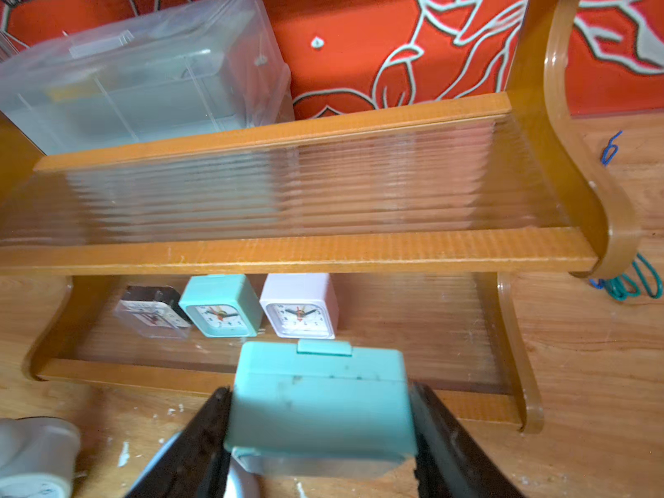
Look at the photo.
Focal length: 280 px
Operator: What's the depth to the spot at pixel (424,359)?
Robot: approx. 0.267 m
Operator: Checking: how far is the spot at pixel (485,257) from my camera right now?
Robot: approx. 0.138 m
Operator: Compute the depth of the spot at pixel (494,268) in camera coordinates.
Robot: approx. 0.140 m
